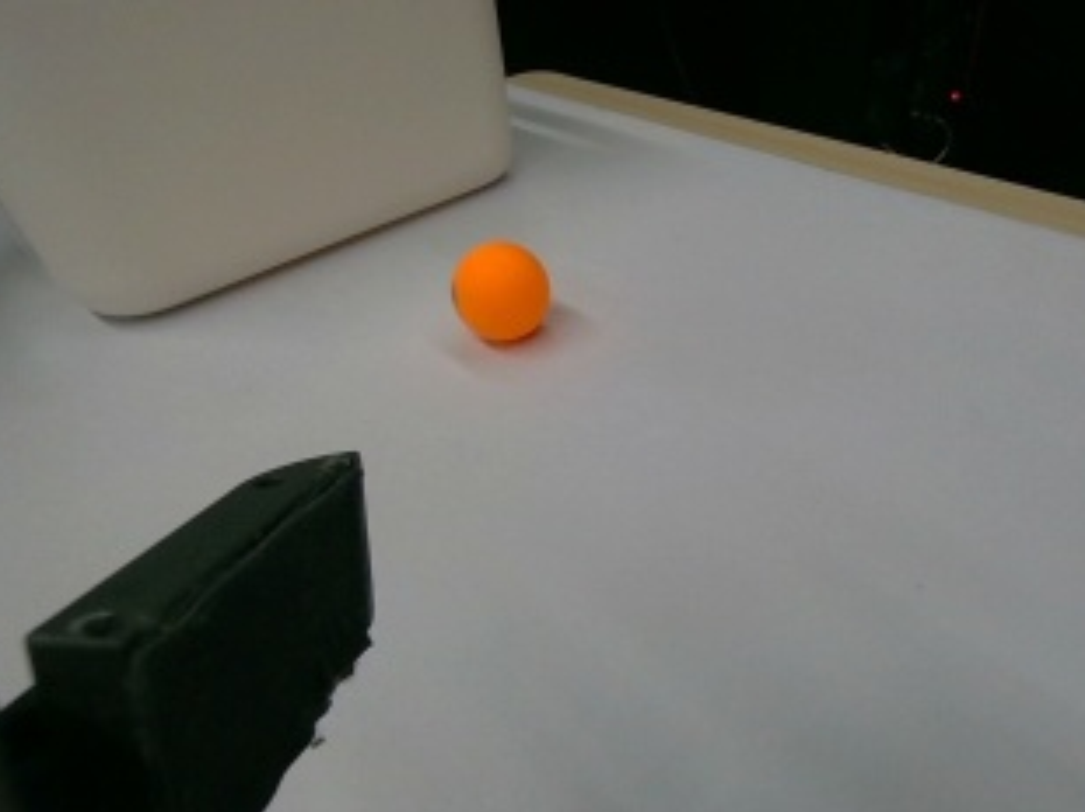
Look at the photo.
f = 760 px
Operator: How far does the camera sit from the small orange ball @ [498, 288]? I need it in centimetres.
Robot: I'd say 29.9 centimetres.
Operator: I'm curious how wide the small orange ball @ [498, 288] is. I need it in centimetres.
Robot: Looks like 3.7 centimetres.
